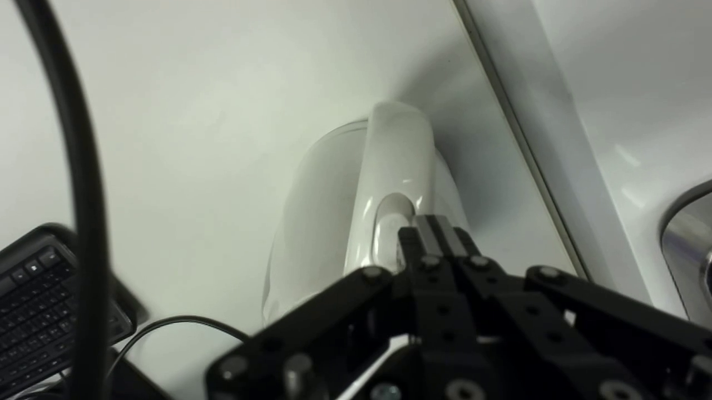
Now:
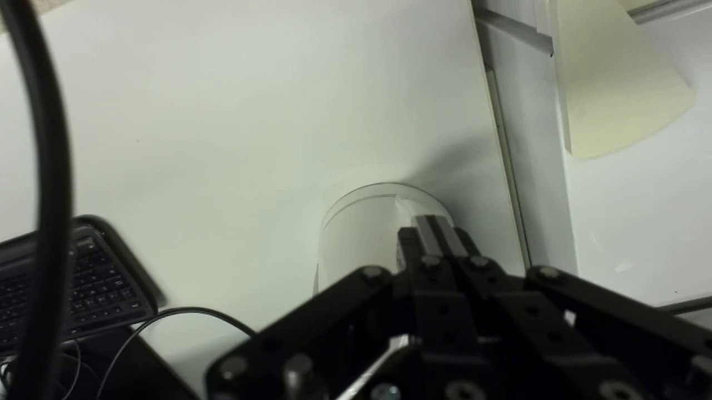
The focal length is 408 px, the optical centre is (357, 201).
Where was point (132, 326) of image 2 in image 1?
[115, 346]
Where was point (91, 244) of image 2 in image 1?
[52, 255]
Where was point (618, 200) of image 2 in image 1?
[619, 26]
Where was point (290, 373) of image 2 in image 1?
on the gripper
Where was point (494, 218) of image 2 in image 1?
[492, 147]
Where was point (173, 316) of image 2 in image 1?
[159, 331]
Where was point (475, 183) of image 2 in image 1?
[459, 106]
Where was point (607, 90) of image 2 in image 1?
out of view
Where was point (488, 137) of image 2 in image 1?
[463, 44]
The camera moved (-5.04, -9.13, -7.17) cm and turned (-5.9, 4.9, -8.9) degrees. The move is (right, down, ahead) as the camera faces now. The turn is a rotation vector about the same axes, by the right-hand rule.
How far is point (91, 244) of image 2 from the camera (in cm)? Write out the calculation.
Match in image 1: (52, 255)
Lens distortion: small
With the camera's turn undone = (52, 255) rotated by (5.9, -4.9, 8.9) degrees = (-7, 161)
Shift in x = -7 − 91 = -98 px
Pixels from centre = -7 − 357 = -364 px
Depth = (focal length × move right − pixels from centre × move ahead) ÷ shift = (408 × (-5.04) − (-364) × (-7.17)) ÷ (-98) = (-2056.32 − 2609.88) ÷ (-98) = -4666.2 ÷ (-98) = 47.6 cm
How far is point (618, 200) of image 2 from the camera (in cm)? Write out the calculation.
Match in image 1: (619, 26)
Lens distortion: small
With the camera's turn undone = (619, 26) rotated by (5.9, -4.9, 8.9) degrees = (609, 26)
Shift in y = 26 − 200 = -174 px
Pixels from centre = 26 − 201 = -175 px
Depth = (focal length × move down − pixels from centre × move ahead) ÷ shift = (408 × (-9.13) − (-175) × (-7.17)) ÷ (-174) = (-3725.04 − 1254.75) ÷ (-174) = -4979.79 ÷ (-174) = 28.6 cm
